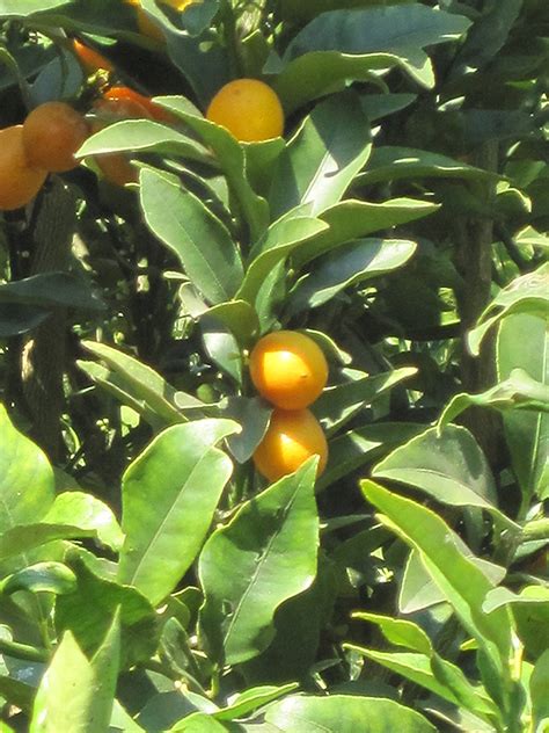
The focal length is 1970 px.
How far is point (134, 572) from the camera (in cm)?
68.1
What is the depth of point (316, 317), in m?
0.831
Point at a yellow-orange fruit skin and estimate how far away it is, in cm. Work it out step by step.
Pixel: (288, 369)
Endpoints: (262, 338), (314, 400)
Span in pixels = √((314 − 262)² + (400 − 338)²) = 81 px
Real span ≈ 3.0 cm
Distance = focal length × real span / span in pixels = 1970 × 3.0 / 81 = 73.0 cm
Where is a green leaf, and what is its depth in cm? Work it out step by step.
Pixel: (258, 567)
Endpoints: (217, 658), (314, 458)
Span in pixels = √((314 − 217)² + (658 − 458)²) = 222 px
Real span ≈ 7.9 cm
Distance = focal length × real span / span in pixels = 1970 × 7.9 / 222 = 70.1 cm
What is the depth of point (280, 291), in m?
0.761
